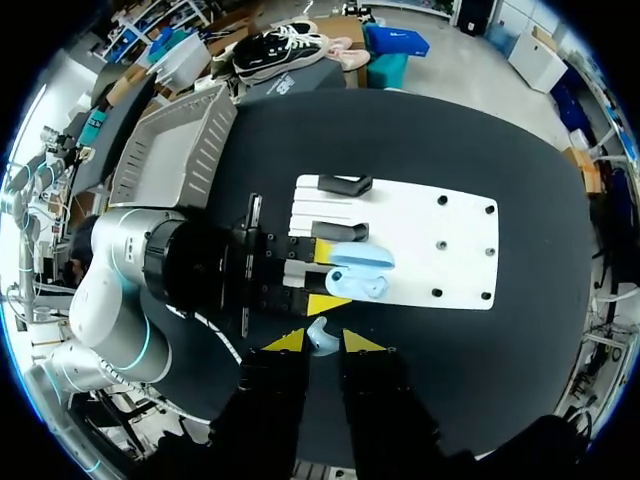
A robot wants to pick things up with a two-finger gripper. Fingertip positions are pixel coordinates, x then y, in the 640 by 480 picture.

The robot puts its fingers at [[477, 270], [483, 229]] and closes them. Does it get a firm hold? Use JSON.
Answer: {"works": false, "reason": "misses"}

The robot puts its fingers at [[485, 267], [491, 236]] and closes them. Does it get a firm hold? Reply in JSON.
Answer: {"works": true}

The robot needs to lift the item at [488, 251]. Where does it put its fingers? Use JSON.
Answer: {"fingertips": [[489, 263], [490, 241]]}

